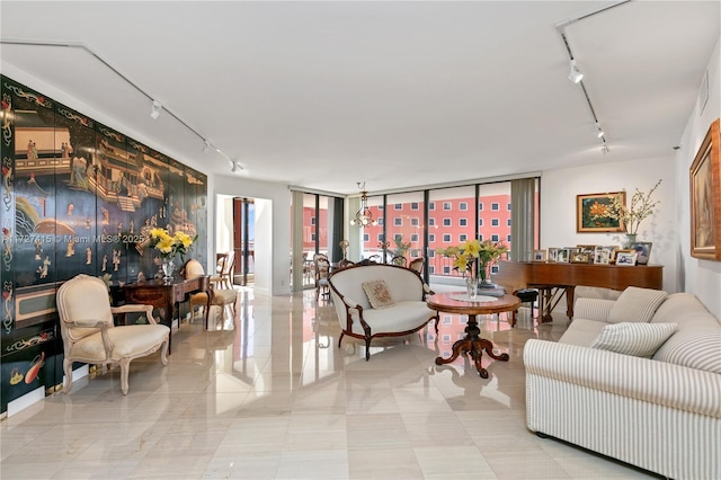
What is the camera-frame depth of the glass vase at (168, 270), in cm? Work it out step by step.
Opposite edges: (168, 258), (168, 282)
True size across the view ≈ 33.2 cm
Size in the image = 282 - 258 = 24 px
Focal length ≈ 350 px
Depth = focal length × true size / size in the image = 350 × 33.2 / 24 = 484.2 cm
